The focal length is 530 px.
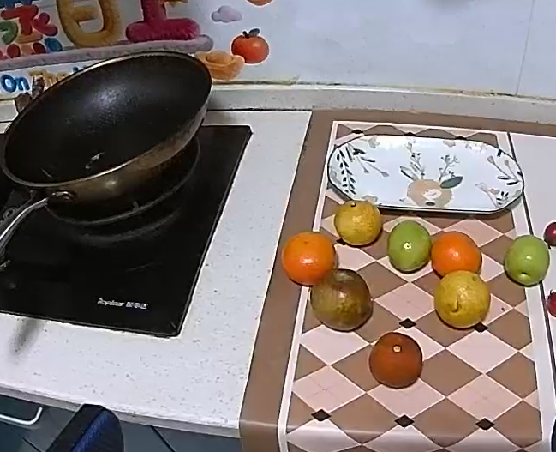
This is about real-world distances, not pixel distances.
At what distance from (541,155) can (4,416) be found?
88.0 centimetres

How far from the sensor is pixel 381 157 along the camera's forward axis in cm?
75.2

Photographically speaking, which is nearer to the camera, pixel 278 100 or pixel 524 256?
pixel 524 256

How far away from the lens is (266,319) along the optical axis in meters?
0.58

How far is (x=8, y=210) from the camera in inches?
30.67

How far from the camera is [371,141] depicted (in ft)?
2.50

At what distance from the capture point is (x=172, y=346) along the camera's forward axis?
573mm

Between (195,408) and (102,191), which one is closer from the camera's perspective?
(195,408)

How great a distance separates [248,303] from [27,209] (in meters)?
0.28

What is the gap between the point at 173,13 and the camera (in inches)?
31.54

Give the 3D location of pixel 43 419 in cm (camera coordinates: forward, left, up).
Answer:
(61.0, 31.5, -24.7)

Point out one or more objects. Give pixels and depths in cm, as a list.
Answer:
- pale counter [213, 356]: 55.8 cm
- colourful sticker [75, 30]: 84.9 cm
- dark wok [106, 129]: 77.5 cm
- gas hob [50, 229]: 72.6 cm

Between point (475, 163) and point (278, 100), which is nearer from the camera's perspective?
point (475, 163)

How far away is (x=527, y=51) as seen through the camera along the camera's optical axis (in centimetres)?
72.8

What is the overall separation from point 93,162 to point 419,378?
53.7cm

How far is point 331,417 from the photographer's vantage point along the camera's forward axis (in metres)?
0.49

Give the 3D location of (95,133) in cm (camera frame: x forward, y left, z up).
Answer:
(77.2, 28.4, 14.3)

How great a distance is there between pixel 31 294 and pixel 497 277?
597mm
